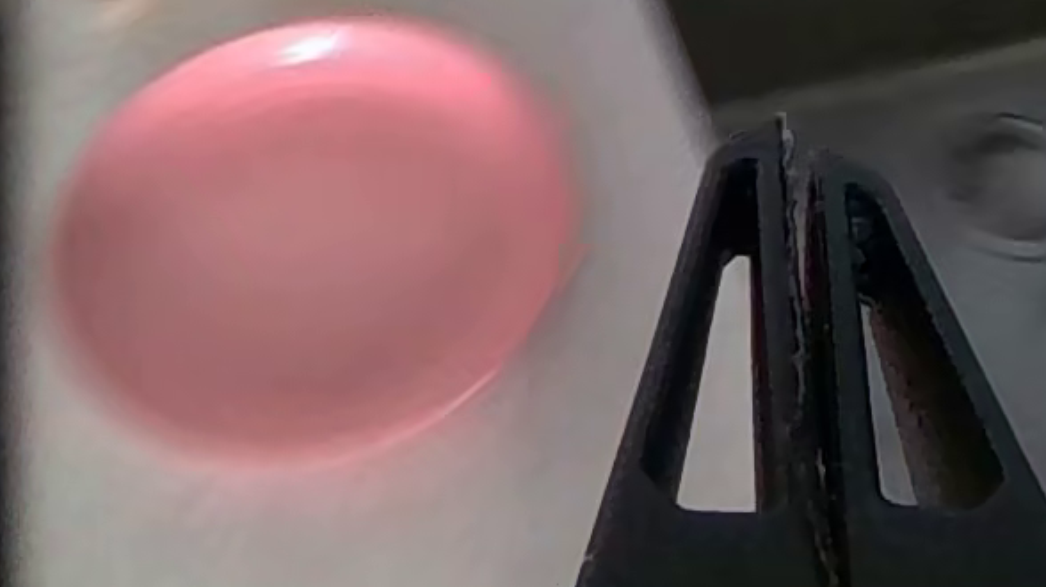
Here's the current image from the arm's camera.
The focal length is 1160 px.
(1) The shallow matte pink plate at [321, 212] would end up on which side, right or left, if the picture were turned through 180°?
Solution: right
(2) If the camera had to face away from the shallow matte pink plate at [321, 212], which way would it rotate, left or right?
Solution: right
